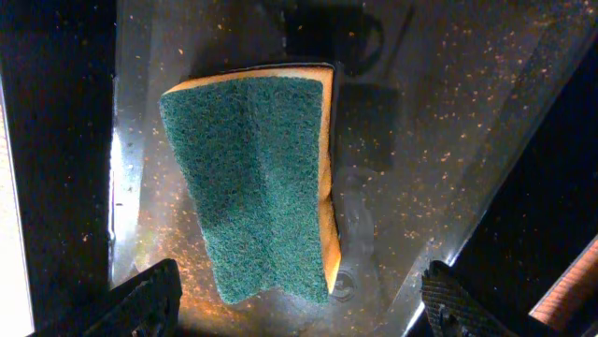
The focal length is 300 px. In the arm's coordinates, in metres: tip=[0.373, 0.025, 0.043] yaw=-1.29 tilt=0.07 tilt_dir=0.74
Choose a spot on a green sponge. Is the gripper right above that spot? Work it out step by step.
Green sponge: pixel (252, 178)
Going straight down, the gripper lands at: (300, 238)
Error right in the image: about -0.017 m
Error up in the image: about 0.023 m
Image right, in the arm's axes = (cos(yaw), sin(yaw)) = (cos(-1.29), sin(-1.29)) = (0.277, -0.961)
Image up, in the arm's axes = (-sin(yaw), cos(yaw)) = (0.961, 0.277)
Move = error right * image right + error up * image up = -0.017 * (0.277, -0.961) + 0.023 * (0.961, 0.277) = (0.017, 0.023) m
New position = tip + move = (0.373, 0.025) + (0.017, 0.023) = (0.390, 0.048) m
Distance to move = sqrt(0.017^2 + 0.023^2) = 0.029 m
Lined up (within 0.02 m)? 0.029 >= 0.02, so no
